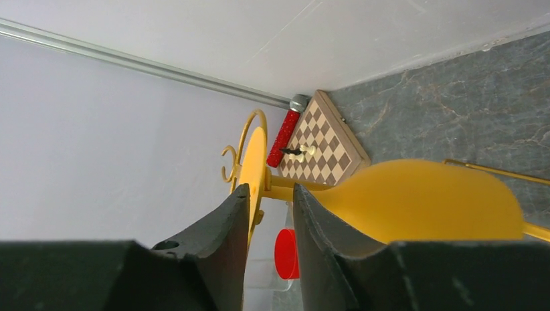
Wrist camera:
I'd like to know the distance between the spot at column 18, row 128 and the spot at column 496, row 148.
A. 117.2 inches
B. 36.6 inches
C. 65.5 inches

B. 36.6 inches

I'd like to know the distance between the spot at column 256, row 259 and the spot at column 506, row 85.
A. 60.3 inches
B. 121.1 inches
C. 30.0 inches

C. 30.0 inches

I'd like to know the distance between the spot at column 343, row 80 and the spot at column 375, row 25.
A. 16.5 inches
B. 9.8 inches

B. 9.8 inches

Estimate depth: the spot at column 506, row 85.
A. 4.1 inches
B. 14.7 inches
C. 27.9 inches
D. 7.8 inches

B. 14.7 inches

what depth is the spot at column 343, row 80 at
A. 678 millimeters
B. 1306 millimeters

A. 678 millimeters

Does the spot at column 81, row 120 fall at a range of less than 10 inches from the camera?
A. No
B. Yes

A. No

